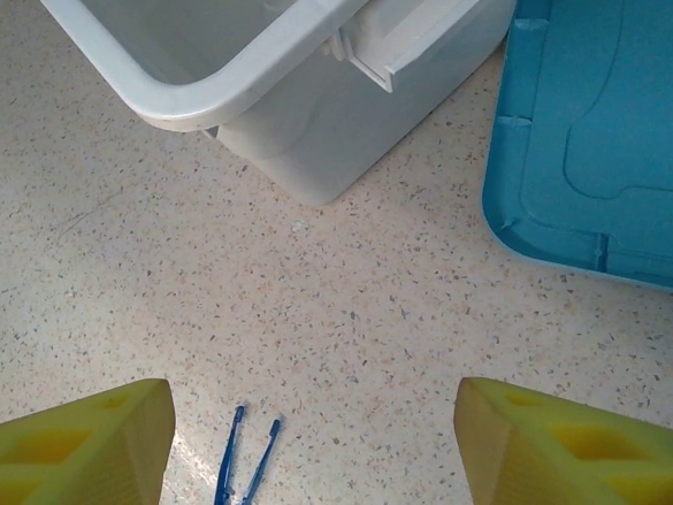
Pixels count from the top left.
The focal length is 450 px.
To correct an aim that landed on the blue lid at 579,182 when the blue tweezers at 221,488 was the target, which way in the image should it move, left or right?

left

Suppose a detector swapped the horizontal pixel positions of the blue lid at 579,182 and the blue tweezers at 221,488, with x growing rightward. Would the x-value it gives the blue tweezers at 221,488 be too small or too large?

too large

